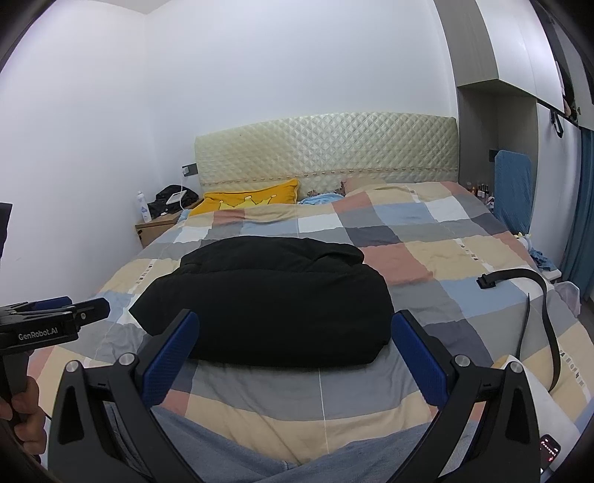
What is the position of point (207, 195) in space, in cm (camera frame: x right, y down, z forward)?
(-58.1, -32.7, 142.1)

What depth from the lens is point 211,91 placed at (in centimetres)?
128.2

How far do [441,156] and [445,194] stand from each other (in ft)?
1.253

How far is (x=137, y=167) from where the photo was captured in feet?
4.560

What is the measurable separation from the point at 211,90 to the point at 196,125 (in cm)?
28.7

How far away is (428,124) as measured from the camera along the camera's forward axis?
3.566ft

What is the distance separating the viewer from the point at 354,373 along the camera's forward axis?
35.9 centimetres

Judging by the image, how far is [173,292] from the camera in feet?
1.326

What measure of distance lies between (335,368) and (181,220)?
1.348 meters

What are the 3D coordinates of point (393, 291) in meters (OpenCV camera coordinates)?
(0.258, 0.121, 0.551)

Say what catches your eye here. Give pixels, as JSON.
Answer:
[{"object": "black strap", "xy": [545, 311]}]

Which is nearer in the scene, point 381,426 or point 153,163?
point 381,426

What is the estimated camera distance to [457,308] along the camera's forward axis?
449 millimetres

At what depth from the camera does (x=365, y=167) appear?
4.226 ft

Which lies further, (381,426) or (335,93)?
(335,93)

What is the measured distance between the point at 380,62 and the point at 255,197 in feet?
3.968

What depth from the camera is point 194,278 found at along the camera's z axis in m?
0.427

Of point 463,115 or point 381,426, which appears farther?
point 463,115
